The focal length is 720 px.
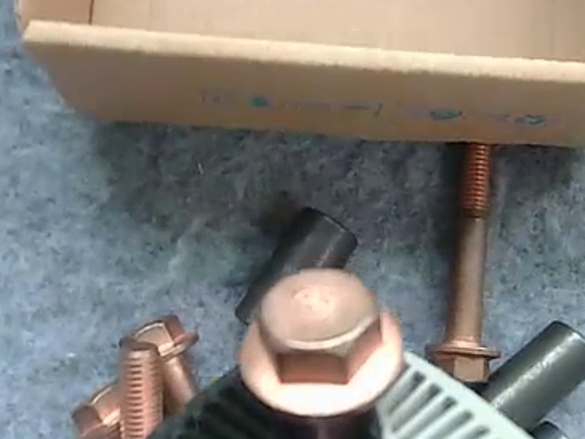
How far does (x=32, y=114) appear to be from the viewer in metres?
0.20

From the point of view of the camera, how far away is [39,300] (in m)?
0.20

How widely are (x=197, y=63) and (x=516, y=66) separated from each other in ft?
0.22

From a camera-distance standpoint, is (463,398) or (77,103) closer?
(463,398)

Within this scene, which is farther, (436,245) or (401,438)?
(436,245)

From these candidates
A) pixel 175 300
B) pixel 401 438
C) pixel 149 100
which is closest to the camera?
pixel 401 438

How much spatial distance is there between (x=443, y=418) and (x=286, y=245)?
9.6 cm

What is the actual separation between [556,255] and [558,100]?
6.2 centimetres

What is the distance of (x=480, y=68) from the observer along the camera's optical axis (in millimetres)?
151

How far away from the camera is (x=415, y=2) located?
0.21 m

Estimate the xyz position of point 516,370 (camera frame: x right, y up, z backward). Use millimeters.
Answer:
(60, -41, -189)

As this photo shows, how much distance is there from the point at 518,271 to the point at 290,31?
95 mm

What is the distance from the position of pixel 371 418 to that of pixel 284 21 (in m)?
0.13

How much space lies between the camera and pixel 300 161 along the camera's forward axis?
20.6 cm

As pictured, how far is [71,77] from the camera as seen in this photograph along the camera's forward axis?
0.16m

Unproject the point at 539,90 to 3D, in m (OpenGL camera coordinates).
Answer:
(0.055, 0.029, -0.157)

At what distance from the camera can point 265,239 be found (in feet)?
0.66

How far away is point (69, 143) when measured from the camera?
0.20 m

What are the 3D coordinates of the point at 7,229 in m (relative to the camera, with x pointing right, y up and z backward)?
(-0.073, -0.003, -0.198)

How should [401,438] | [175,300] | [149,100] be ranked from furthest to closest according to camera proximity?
[175,300], [149,100], [401,438]

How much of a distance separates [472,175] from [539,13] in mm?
56

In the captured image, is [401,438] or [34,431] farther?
[34,431]

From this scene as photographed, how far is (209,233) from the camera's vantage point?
0.20 metres
